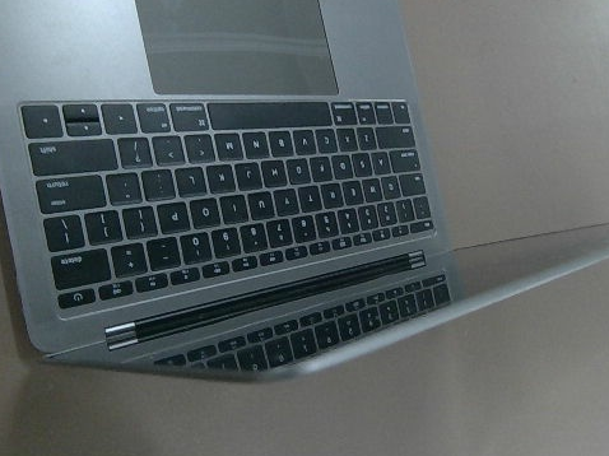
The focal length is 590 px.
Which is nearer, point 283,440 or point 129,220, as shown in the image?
point 129,220

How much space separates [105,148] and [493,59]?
1.274 ft

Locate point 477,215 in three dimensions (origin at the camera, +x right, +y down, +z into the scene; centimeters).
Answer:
(14.8, -1.0, 50.0)

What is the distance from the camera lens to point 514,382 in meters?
0.495

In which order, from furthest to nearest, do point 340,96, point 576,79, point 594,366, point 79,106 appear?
point 576,79
point 594,366
point 340,96
point 79,106

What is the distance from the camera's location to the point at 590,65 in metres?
0.665

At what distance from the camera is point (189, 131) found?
34.4cm

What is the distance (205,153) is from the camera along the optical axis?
1.141 feet

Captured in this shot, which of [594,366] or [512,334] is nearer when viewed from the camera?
[512,334]

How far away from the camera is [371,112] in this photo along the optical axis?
1.418ft

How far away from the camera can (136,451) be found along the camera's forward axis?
1.015 feet

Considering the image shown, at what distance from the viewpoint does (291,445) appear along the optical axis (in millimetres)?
361

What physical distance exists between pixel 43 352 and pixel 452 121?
0.362m

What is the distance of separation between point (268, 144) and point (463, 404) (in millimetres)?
252

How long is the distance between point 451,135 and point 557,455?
0.297 meters

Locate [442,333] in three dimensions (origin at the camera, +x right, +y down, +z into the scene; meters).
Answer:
(0.107, 0.081, 0.453)

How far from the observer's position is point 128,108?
12.81 inches

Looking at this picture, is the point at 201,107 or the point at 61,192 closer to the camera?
the point at 61,192

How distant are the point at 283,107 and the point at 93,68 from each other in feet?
0.389

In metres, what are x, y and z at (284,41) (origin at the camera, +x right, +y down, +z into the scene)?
(-0.013, -0.125, 0.396)

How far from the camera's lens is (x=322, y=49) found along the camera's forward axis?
1.361 ft

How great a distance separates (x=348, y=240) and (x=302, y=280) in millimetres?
47

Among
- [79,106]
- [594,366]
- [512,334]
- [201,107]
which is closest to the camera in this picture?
[79,106]
